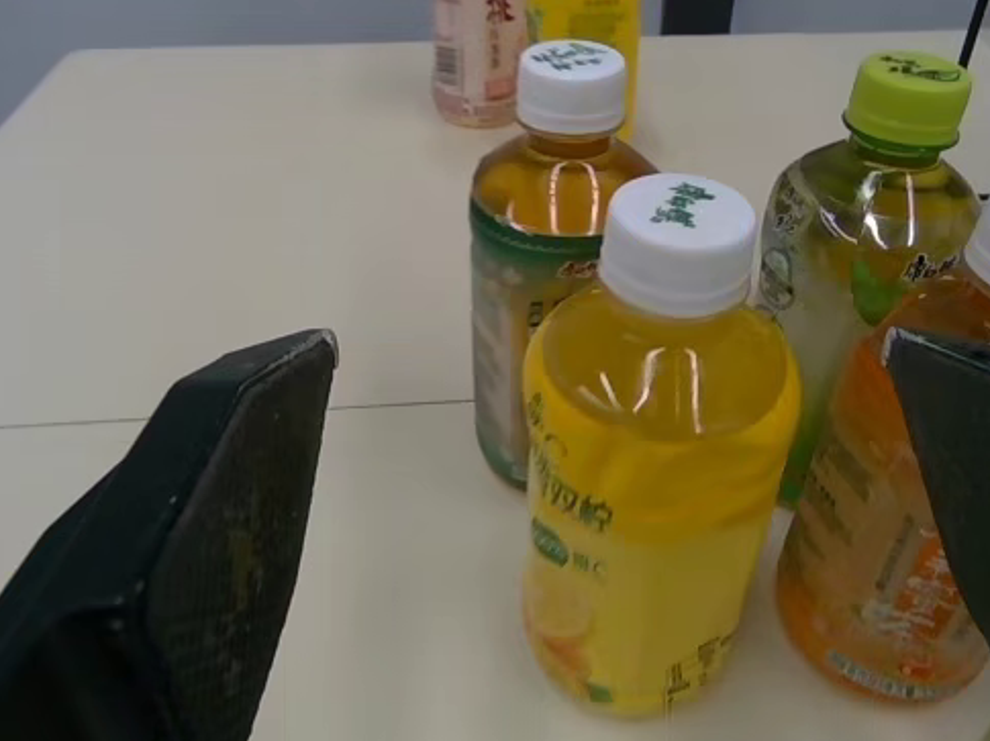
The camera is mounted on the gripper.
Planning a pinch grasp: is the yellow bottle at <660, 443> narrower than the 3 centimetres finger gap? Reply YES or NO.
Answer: NO.
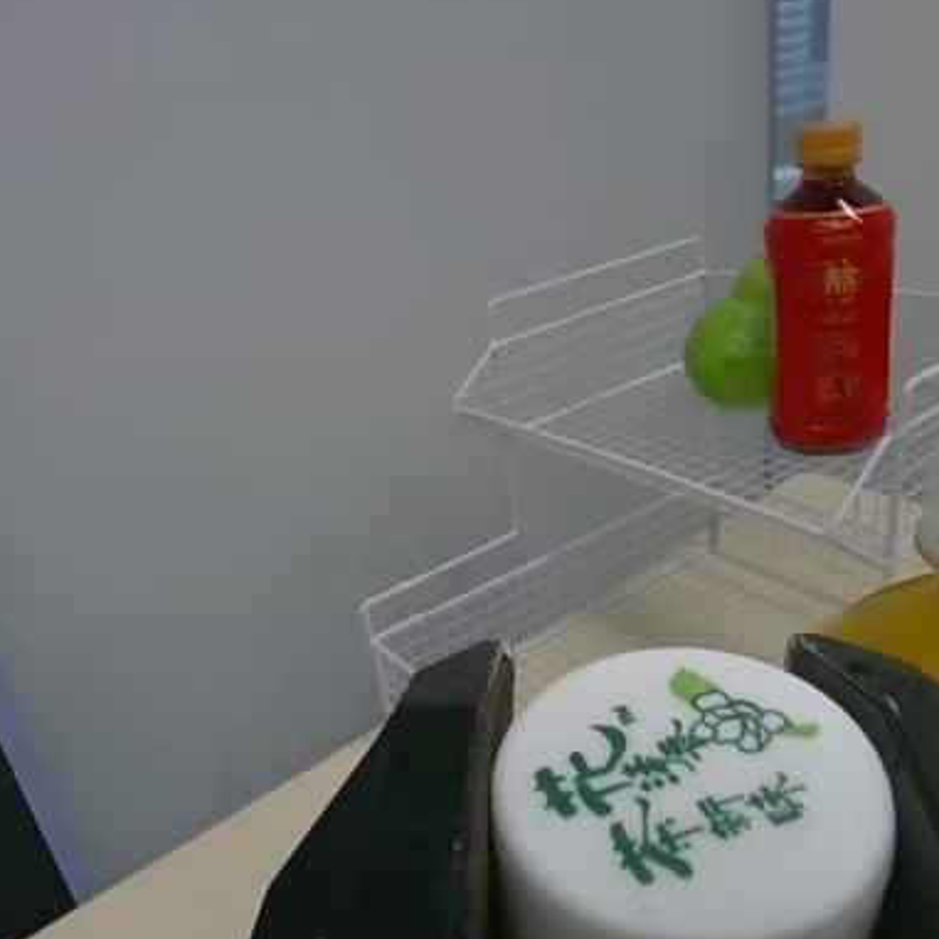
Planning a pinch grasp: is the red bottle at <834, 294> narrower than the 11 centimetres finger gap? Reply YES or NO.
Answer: YES.
